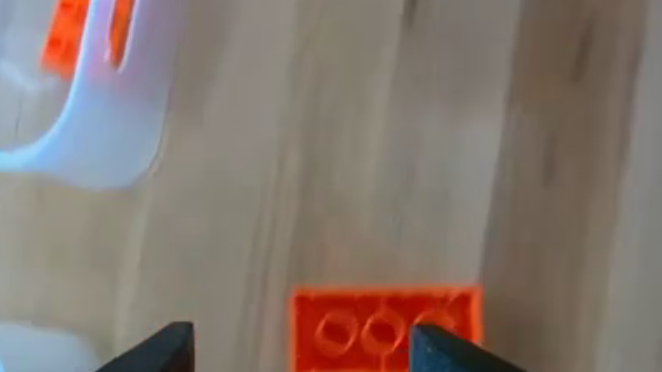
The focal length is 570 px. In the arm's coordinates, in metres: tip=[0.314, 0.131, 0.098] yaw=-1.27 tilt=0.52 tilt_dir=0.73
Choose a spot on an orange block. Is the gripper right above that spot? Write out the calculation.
Orange block: pixel (350, 327)
Where the gripper would land: (350, 339)
Error right in the image ≈ 0.000 m
Error up in the image ≈ 0.004 m
Image right, in the arm's axes = (cos(yaw), sin(yaw)) = (cos(-1.27), sin(-1.27)) = (0.296, -0.955)
Image up, in the arm's axes = (-sin(yaw), cos(yaw)) = (0.955, 0.296)
Move = error right × image right + error up × image up = 0.000 × (0.296, -0.955) + 0.004 × (0.955, 0.296) = (0.004, 0.001) m
Target = tip + move = (0.314, 0.131) + (0.004, 0.001) = (0.318, 0.132) m
Length of the move = √(0.004² + 0.001²) = 0.004 m
Lined up (within 0.02 m)? 0.004 < 0.02, so yes
